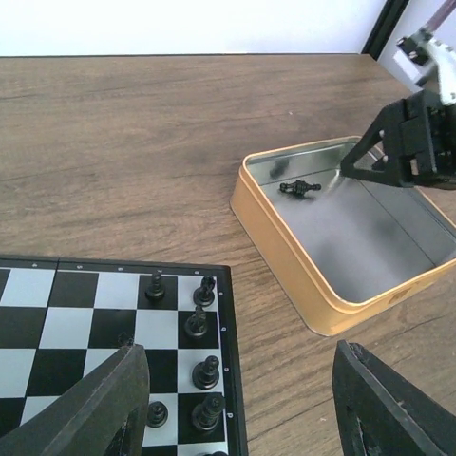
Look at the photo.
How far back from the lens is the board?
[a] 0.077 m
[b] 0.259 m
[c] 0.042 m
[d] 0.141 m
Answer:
[b]
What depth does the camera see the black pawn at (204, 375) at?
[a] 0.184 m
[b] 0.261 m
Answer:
[b]
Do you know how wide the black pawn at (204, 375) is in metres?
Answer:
0.019 m.
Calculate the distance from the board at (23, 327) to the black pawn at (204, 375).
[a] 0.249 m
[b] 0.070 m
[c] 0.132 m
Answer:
[c]
